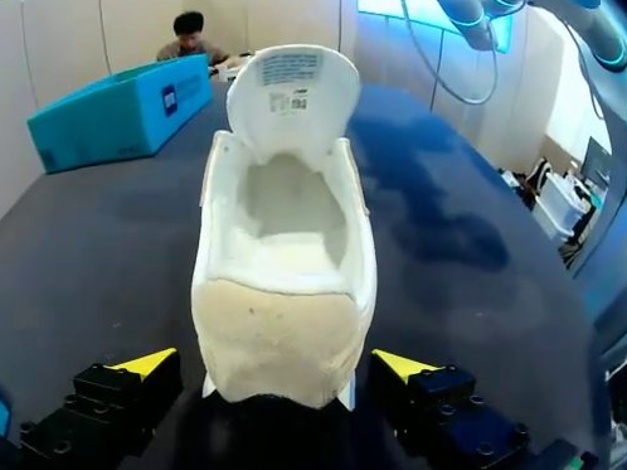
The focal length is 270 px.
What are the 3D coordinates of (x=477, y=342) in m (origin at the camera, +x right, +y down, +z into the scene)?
(0.141, 0.084, 0.179)

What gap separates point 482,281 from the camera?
227 millimetres

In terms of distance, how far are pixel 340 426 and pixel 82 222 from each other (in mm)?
355

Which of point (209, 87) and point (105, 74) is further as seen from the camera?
point (105, 74)

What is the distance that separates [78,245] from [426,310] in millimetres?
360

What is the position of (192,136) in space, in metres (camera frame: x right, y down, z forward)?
(-0.214, -0.183, 0.424)

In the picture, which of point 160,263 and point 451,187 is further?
point 451,187

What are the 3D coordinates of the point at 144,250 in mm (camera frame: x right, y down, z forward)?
(-162, 13, 219)

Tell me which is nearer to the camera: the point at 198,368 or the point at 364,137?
the point at 198,368

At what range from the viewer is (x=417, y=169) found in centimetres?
38.1

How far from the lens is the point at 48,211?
0.834ft

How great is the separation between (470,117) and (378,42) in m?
0.994

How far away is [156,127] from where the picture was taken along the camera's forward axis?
0.366 metres

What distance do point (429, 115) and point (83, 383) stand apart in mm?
843

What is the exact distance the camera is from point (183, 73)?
42.8cm

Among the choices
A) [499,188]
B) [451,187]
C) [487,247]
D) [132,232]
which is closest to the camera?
[132,232]

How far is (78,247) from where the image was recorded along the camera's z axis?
21.1 cm

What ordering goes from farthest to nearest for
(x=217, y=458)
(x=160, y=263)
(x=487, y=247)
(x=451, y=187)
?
(x=451, y=187)
(x=487, y=247)
(x=160, y=263)
(x=217, y=458)

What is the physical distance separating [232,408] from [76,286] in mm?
192

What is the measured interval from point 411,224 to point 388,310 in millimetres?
117

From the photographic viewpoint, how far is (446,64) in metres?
1.592

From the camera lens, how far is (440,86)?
1.770 m

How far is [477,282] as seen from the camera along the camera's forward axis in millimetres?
225
